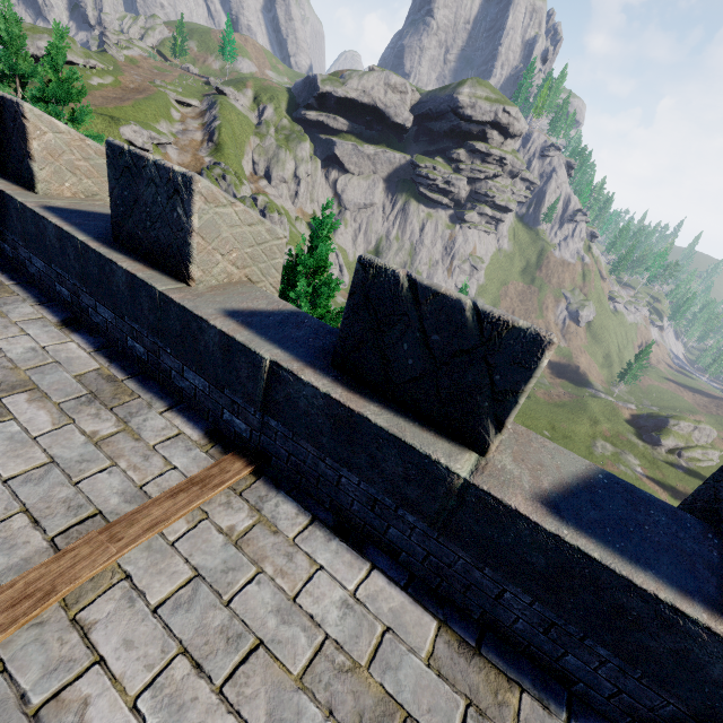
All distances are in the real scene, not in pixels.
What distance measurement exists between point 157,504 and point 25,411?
1.55m

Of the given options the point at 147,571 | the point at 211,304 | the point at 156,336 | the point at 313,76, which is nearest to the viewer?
the point at 147,571

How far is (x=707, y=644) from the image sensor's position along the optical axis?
5.83 ft

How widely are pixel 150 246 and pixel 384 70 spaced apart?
89.1 m

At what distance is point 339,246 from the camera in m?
76.0

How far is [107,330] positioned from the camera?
4020 millimetres

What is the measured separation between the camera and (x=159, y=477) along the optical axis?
9.29 ft

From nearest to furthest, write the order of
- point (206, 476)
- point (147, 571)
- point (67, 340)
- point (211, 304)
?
point (147, 571) → point (206, 476) → point (211, 304) → point (67, 340)

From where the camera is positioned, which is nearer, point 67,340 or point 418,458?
point 418,458

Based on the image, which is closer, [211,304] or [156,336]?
[211,304]

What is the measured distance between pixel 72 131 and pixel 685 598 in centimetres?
718

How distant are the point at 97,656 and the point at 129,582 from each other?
14.5 inches

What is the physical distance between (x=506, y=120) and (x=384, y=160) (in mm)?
25268

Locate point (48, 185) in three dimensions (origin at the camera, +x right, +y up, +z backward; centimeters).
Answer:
(-395, 221, -455)

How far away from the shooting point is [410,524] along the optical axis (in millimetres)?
2555

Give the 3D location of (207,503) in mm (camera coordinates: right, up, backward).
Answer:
(-1177, -1082, -2760)

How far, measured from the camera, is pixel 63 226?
12.8 ft

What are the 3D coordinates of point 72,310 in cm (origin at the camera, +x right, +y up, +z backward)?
(-347, 62, -435)

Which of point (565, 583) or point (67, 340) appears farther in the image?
point (67, 340)

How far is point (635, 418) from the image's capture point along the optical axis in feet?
228

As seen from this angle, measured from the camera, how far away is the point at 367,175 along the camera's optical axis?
77312mm

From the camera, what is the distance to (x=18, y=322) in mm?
3986

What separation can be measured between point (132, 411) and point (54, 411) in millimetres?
584
